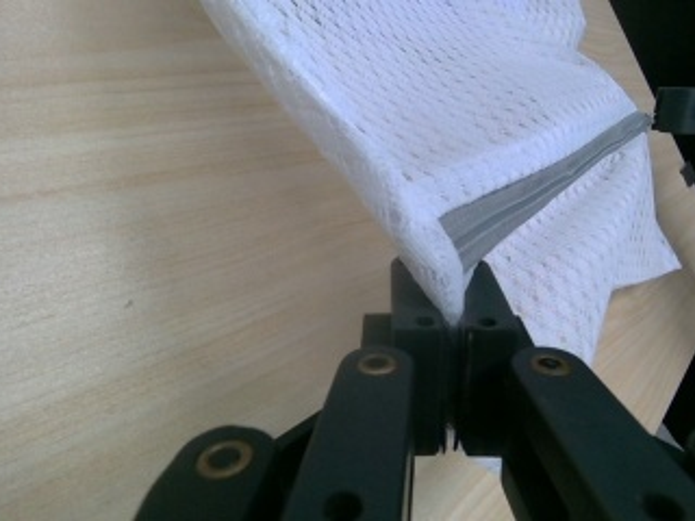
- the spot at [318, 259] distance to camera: 161 millimetres.
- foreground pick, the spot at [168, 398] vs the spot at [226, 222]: The spot at [168, 398].
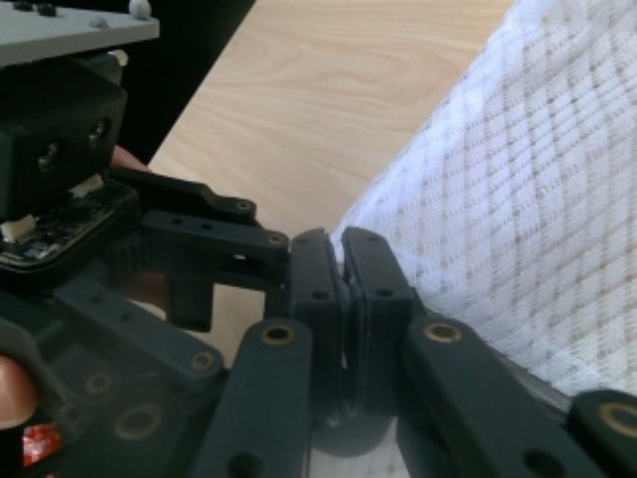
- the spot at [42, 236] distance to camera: 119 millimetres.
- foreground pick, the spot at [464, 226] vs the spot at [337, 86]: The spot at [464, 226].
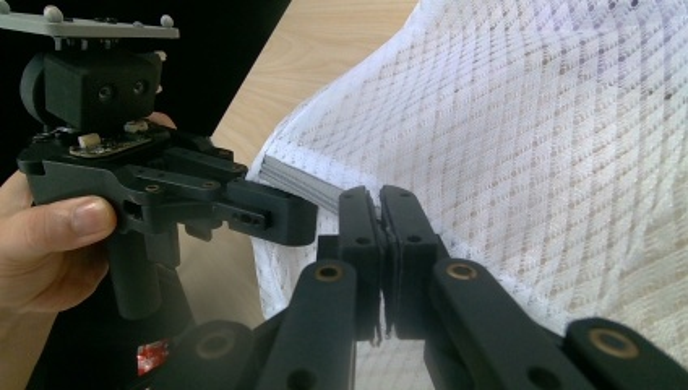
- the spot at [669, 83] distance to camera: 120 millimetres.
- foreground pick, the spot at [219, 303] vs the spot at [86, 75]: The spot at [86, 75].
